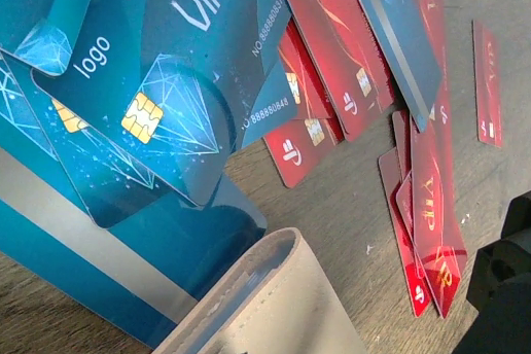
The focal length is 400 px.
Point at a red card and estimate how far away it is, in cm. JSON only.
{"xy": [487, 51], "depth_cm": 29.7}
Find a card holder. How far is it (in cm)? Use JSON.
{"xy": [275, 309], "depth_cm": 10.8}
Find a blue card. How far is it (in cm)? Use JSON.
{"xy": [389, 5], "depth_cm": 19.0}
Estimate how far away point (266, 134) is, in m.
0.134
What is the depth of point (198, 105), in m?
0.114
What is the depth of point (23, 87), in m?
0.085
